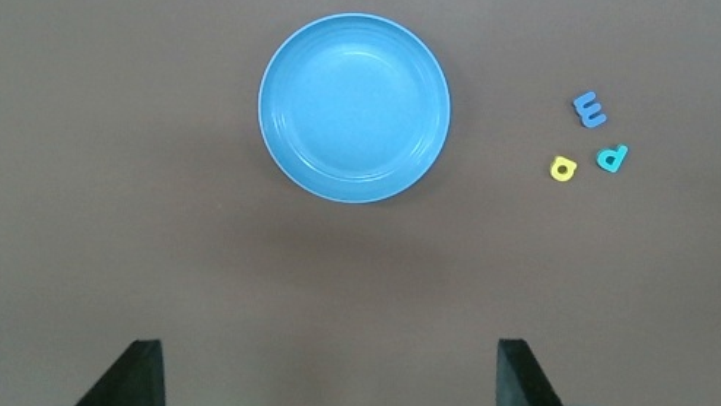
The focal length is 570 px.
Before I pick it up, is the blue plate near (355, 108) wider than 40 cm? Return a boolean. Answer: False
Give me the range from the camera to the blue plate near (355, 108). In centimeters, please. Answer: The camera is 60.0 cm from the blue plate near (355, 108).
